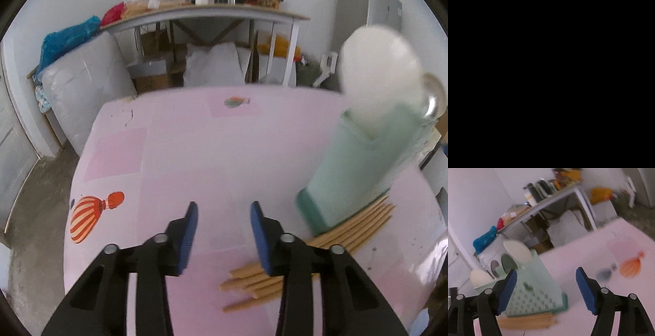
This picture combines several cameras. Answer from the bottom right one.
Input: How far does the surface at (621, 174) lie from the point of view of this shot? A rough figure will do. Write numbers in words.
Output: four feet
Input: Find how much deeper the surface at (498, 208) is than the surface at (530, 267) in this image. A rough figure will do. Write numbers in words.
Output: six feet
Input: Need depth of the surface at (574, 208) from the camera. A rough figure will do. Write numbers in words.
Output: five feet
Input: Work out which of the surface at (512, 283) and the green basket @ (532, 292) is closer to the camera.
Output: the surface at (512, 283)
